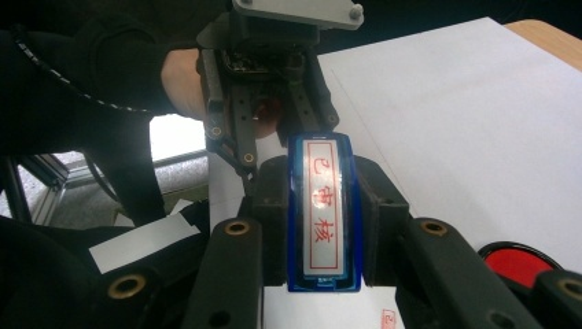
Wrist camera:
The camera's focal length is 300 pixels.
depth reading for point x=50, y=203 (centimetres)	129.8
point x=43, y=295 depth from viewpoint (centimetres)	25.3
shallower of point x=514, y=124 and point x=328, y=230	point x=328, y=230
